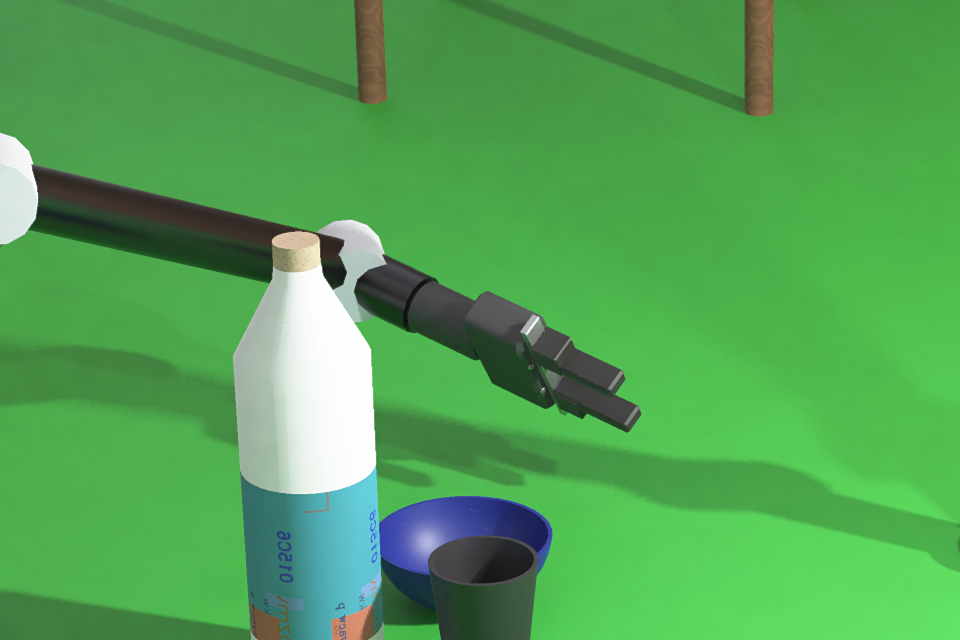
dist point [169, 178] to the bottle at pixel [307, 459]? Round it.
Roughly 1.0 meters.

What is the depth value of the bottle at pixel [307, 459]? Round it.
The depth is 2.1 meters.

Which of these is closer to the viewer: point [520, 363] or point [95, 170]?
The closer one is point [520, 363].

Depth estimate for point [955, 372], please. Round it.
It's 2.7 meters away.

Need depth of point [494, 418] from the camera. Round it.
Point [494, 418] sits about 2.6 meters away.

